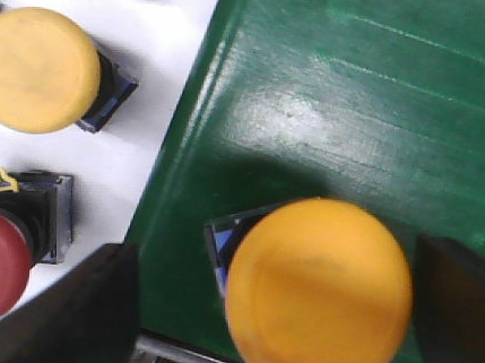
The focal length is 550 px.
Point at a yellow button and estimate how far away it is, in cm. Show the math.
Pixel: (34, 69)
Edge pixels: (34, 8), (34, 132)
Size in the image = 132 - 8 = 124 px
Real size ≈ 3.7 cm
Distance = focal length · real size / size in the image = 550 · 3.7 / 124 = 16.4 cm
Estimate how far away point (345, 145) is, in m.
0.184
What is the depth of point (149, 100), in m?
0.243
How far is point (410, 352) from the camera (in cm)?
19.3
